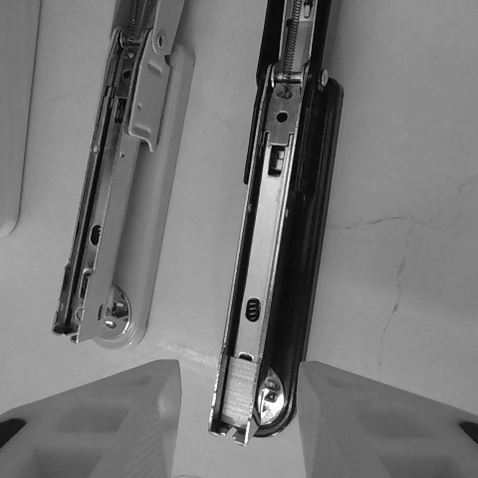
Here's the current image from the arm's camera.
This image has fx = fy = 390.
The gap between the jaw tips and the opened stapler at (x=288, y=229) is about 6.6 cm.
